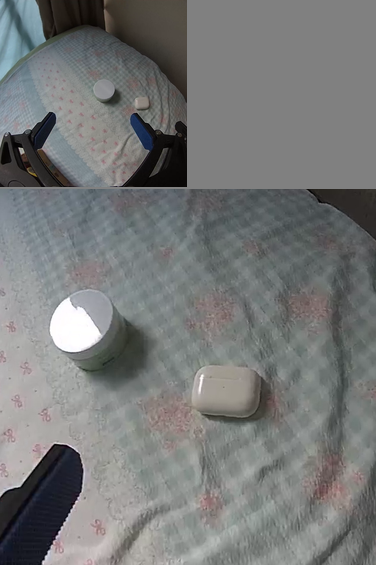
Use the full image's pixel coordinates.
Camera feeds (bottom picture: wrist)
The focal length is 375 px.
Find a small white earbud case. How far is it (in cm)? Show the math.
Position in the image: (227, 390)
Edges: (192, 388), (259, 393)
Apparent size = √((259 − 192)² + (393 − 388)²) = 67 px
Actual size ≈ 5.8 cm
Distance = focal length × actual size ÷ apparent size = 375 × 5.8 ÷ 67 = 32.5 cm
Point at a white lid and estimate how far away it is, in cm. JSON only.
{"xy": [88, 330], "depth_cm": 32.4}
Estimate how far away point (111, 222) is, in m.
0.434
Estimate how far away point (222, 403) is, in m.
0.311
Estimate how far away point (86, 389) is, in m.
0.343
